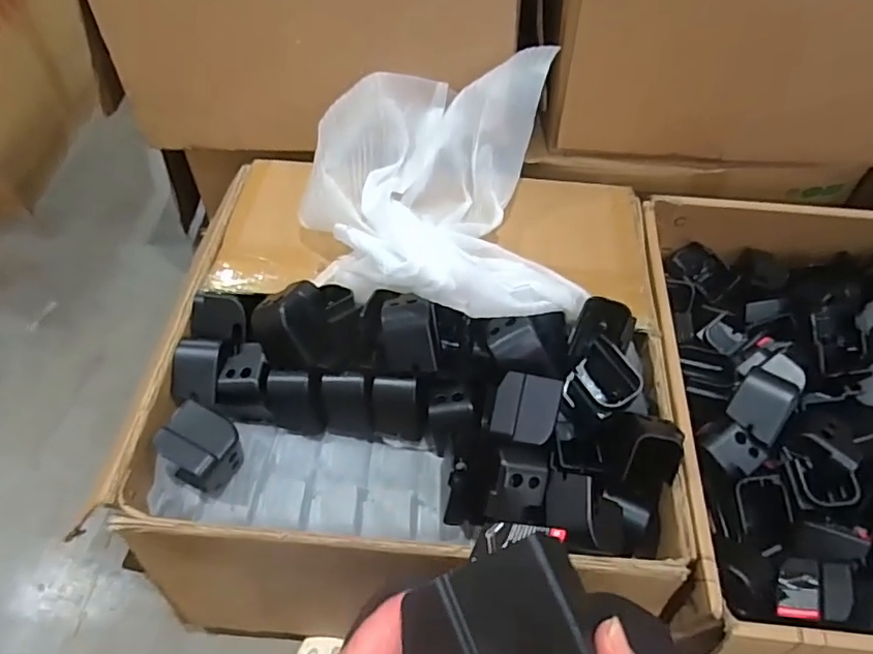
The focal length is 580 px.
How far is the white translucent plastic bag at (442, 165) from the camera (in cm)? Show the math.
Edge pixels: (314, 282), (577, 284)
Physical size ≈ 31.9 cm
Size in the image = √((577 − 314)² + (284 − 282)²) = 263 px
Distance from the camera = focal length × physical size / size in the image = 580 × 31.9 / 263 = 70.3 cm
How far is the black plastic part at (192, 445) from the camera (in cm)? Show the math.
Edge pixels: (168, 421), (234, 475)
Physical size ≈ 9.4 cm
Size in the image = √((234 − 168)² + (475 − 421)²) = 85 px
Distance from the camera = focal length × physical size / size in the image = 580 × 9.4 / 85 = 64.1 cm
